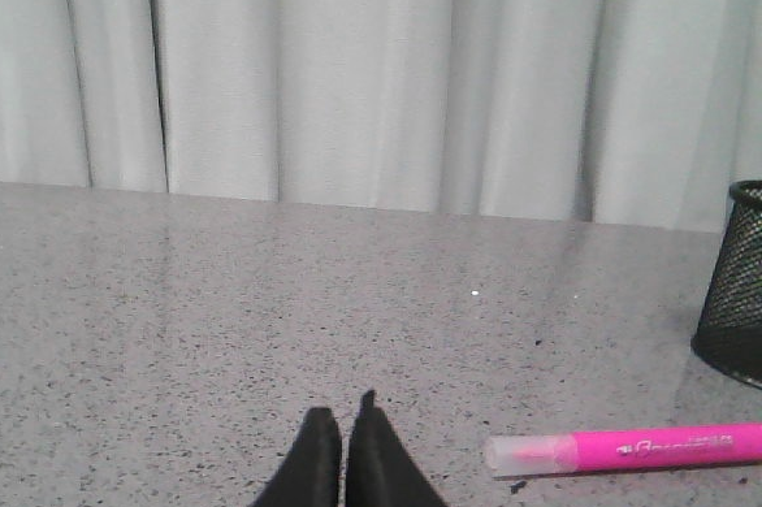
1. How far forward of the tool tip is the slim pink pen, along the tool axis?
About 124 millimetres.
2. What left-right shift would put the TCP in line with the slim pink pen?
102 millimetres right.
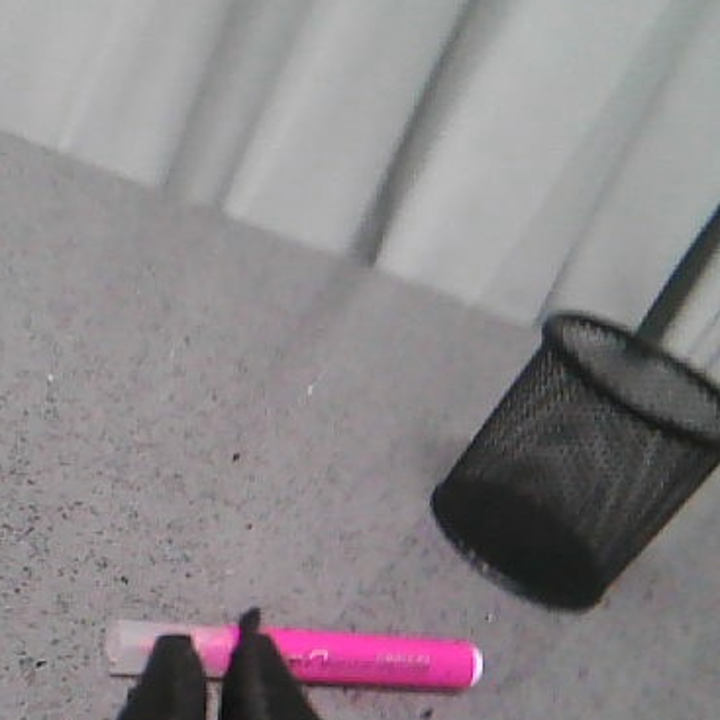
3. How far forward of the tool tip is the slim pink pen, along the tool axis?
About 161 millimetres.
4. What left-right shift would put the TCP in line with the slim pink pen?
40 millimetres right.
